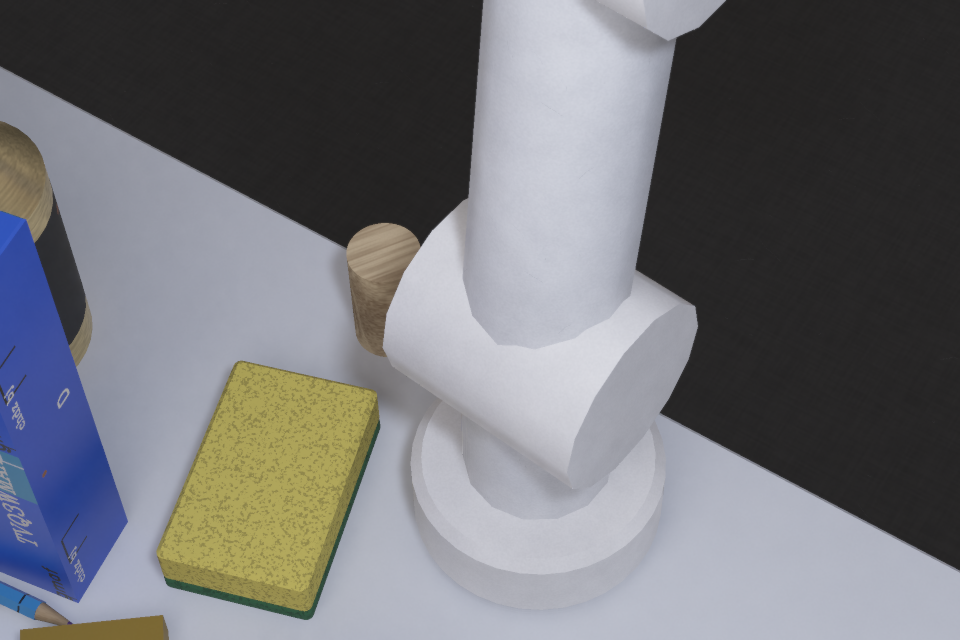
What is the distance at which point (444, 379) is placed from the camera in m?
0.609

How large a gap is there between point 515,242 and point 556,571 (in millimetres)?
153

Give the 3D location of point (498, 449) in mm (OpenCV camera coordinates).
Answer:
(6, 43, 637)

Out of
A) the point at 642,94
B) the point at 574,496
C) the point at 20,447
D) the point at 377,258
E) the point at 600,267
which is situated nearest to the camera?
the point at 642,94

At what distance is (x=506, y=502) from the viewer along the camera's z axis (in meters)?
0.664

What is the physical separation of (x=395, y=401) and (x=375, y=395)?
0.028m

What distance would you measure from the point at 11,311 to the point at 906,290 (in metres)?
1.279

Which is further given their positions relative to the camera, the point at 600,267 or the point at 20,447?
the point at 20,447

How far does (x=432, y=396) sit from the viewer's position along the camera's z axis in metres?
0.740

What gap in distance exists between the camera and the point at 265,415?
0.706m

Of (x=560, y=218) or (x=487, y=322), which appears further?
(x=487, y=322)

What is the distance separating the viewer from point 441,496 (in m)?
0.674

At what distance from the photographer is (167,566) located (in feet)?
2.227

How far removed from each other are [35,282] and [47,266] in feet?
0.404

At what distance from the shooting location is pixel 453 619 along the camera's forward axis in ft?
2.246

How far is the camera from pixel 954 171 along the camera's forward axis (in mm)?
1814

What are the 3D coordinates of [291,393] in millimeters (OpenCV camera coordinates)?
(-71, 28, 712)
